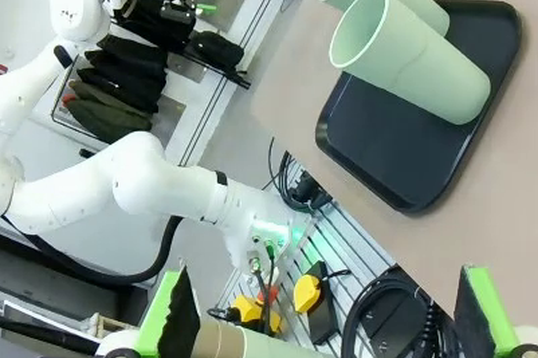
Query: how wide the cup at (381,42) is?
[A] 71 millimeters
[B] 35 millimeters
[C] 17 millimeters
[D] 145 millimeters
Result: [A]
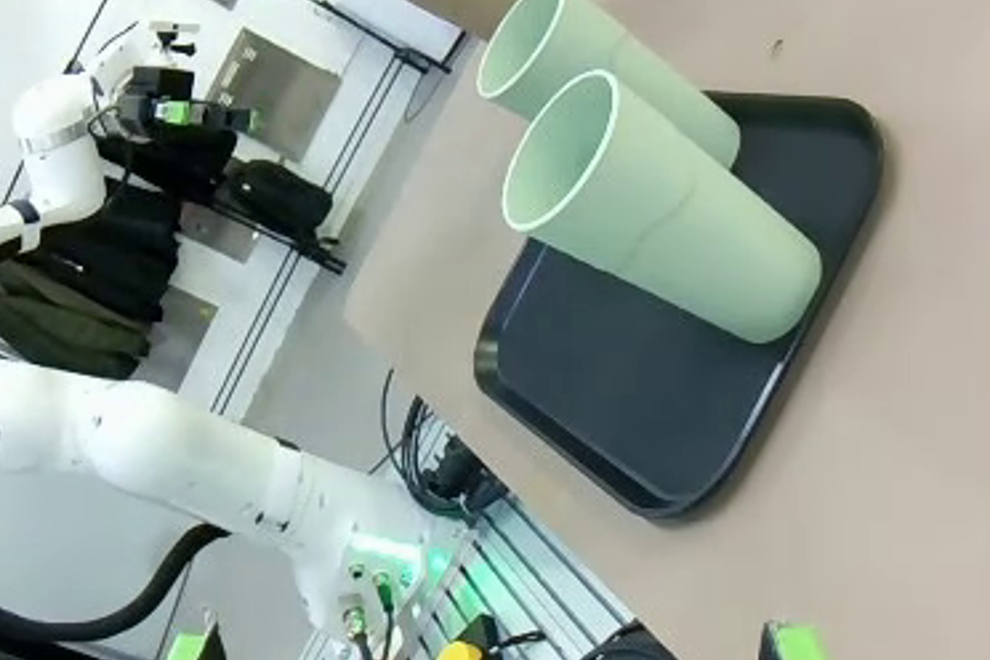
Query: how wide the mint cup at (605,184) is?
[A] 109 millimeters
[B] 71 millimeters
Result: [B]
